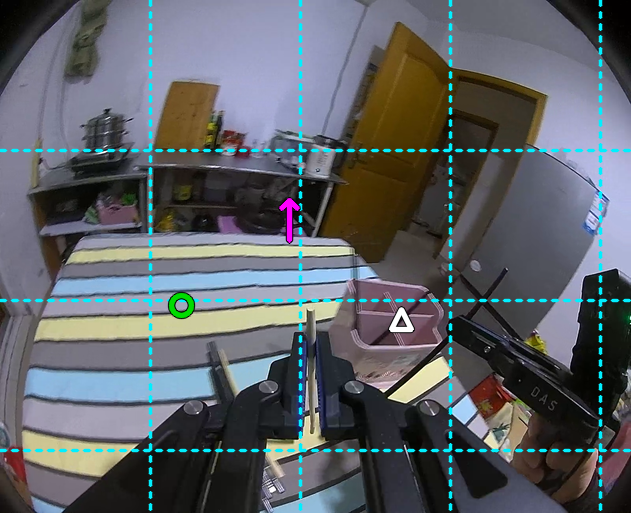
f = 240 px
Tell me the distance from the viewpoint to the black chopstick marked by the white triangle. 0.318 m
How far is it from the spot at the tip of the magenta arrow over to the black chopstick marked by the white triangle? 1.476 m
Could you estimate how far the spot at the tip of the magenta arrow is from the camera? 1.643 m
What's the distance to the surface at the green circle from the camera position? 0.364 m
